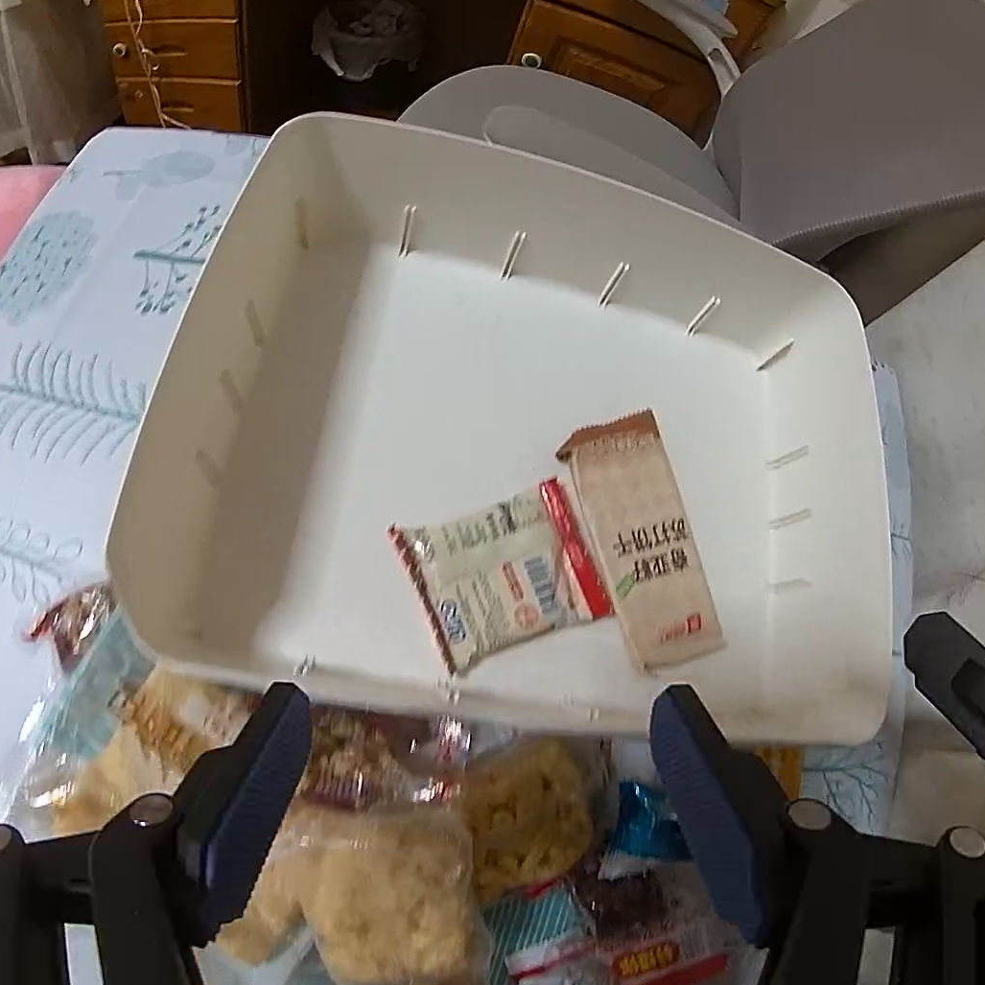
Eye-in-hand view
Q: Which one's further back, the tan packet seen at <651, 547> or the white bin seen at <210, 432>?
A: the tan packet
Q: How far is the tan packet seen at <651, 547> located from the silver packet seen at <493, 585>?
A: 8.2 centimeters
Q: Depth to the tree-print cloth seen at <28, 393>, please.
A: 25.1 centimeters
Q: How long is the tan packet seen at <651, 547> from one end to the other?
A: 12.8 centimeters
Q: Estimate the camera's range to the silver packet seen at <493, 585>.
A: 27.2 centimeters
